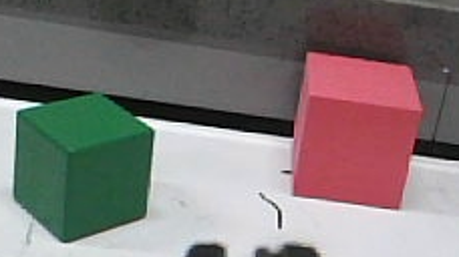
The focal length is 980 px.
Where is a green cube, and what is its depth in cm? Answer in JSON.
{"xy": [85, 151], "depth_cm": 44.5}
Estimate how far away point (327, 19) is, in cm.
56.5
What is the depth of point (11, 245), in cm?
45.1
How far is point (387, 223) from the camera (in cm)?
51.8
